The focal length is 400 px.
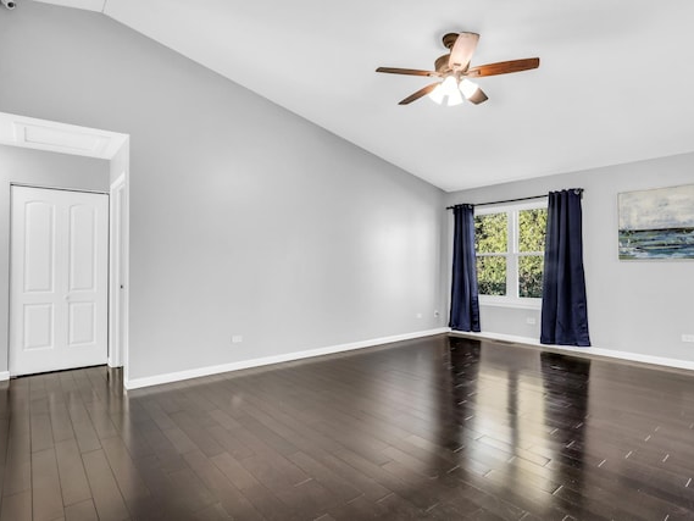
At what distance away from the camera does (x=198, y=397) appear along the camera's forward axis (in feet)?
12.2

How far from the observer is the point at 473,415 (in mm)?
3243

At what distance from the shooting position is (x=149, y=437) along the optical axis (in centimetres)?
288

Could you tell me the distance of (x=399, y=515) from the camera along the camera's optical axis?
197 centimetres

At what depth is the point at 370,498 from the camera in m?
2.11

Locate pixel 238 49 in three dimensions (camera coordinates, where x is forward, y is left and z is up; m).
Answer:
(4.09, 1.10, 2.15)

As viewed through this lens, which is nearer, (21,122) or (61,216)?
(21,122)

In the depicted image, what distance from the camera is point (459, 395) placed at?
12.3 ft

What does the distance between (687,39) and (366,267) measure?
4189 mm

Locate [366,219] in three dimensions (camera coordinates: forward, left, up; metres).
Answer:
(6.02, -0.30, 0.62)

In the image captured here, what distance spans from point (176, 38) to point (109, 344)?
358 cm

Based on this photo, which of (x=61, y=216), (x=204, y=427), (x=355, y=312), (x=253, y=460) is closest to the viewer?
(x=253, y=460)

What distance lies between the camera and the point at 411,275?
6.63 metres

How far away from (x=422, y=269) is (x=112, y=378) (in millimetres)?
4679

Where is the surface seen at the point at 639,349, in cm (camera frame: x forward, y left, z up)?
(496, -369, -112)

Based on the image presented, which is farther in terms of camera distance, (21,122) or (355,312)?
(355,312)

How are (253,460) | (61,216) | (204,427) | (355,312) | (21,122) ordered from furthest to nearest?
(355,312)
(61,216)
(21,122)
(204,427)
(253,460)

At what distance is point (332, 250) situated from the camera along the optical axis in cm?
560

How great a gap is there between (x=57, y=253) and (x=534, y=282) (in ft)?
21.0

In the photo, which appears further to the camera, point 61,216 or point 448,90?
point 61,216

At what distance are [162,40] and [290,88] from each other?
1.37 metres

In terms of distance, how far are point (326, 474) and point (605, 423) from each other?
7.36 feet

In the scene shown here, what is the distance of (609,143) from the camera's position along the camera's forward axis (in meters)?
4.66
